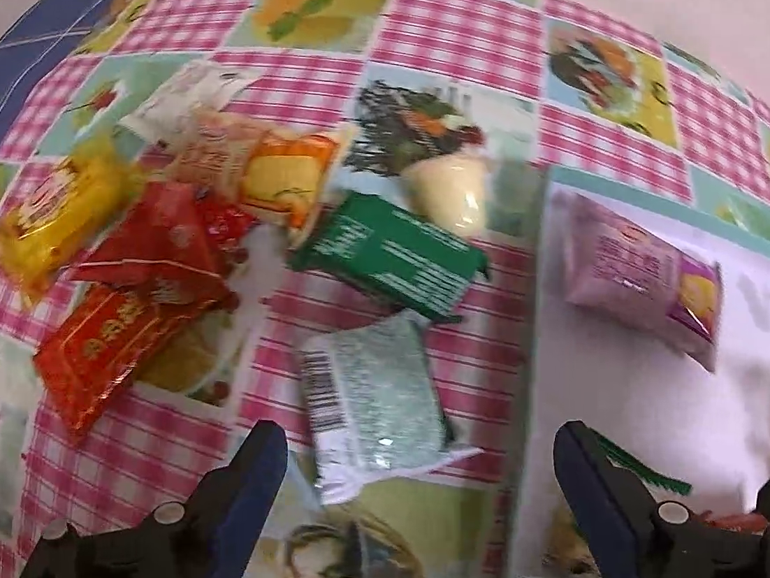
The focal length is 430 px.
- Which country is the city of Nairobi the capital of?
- Nairobi is the capital of Kenya.
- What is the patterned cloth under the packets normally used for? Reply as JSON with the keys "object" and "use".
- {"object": "tablecloth", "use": "covering and protecting a table"}
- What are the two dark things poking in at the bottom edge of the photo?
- Gripper fingers
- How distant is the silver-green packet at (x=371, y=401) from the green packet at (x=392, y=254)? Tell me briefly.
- About 6.4 cm.
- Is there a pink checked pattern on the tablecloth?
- Yes, there is.
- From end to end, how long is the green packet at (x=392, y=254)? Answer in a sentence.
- It measures roughly 7.3 cm.
